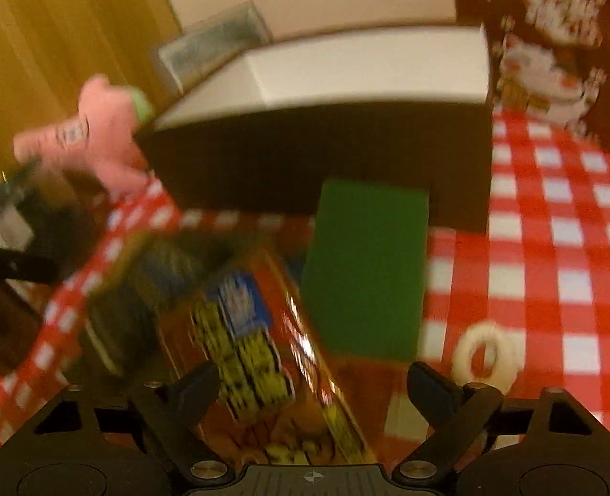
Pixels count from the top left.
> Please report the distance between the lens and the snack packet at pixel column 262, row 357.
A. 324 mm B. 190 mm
B
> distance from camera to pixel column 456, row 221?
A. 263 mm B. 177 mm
A
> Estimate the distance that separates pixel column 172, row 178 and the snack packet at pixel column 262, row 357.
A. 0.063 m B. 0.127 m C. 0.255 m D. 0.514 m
C
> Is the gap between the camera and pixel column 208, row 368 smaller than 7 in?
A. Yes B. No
A
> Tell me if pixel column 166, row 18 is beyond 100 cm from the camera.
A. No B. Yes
A
